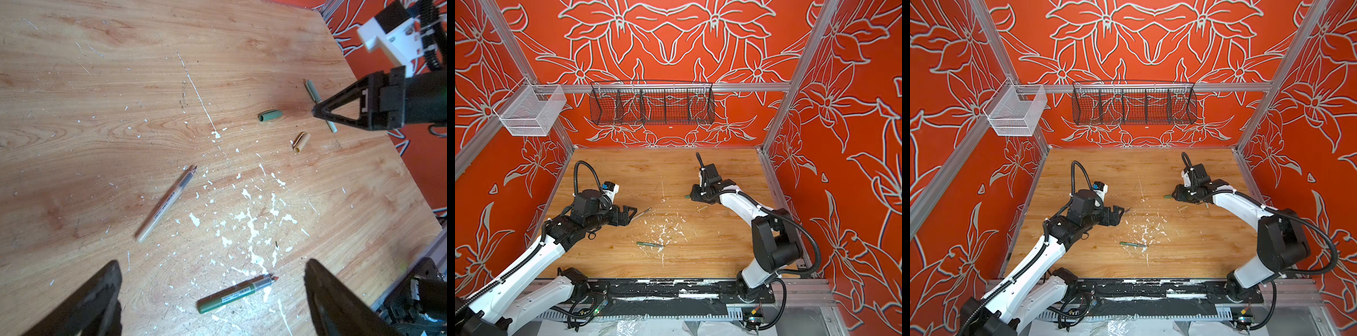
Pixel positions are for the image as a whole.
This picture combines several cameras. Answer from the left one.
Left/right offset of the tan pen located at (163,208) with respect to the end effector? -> 6.3cm to the left to line up with the tan pen located at (163,208).
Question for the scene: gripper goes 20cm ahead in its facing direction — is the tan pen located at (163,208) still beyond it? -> no
